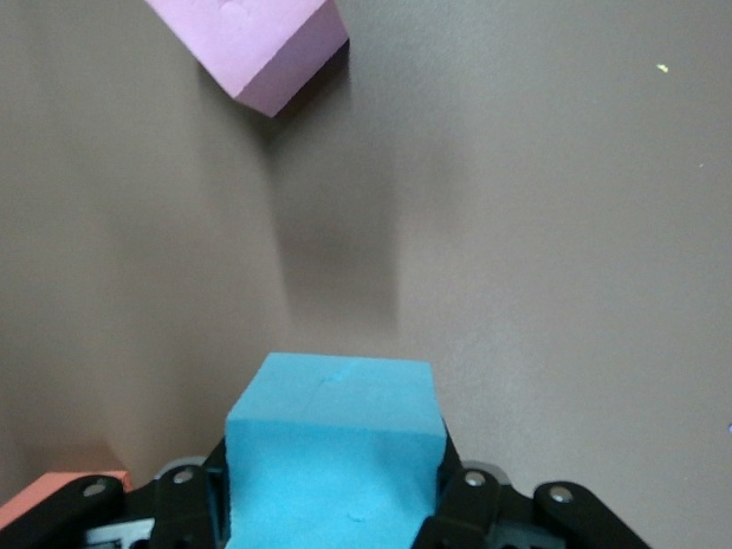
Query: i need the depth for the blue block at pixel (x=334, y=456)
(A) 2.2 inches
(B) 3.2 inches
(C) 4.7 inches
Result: (C)
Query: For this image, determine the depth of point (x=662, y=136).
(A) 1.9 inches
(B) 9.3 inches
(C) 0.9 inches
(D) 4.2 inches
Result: (B)
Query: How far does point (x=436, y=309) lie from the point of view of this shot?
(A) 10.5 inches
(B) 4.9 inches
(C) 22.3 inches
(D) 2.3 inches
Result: (A)
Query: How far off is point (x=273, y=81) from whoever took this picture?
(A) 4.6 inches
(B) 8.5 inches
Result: (B)
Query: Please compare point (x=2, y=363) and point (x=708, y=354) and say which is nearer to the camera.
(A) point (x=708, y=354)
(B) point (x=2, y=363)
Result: (A)
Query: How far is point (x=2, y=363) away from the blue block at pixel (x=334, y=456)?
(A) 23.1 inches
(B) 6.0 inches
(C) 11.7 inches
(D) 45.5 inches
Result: (C)
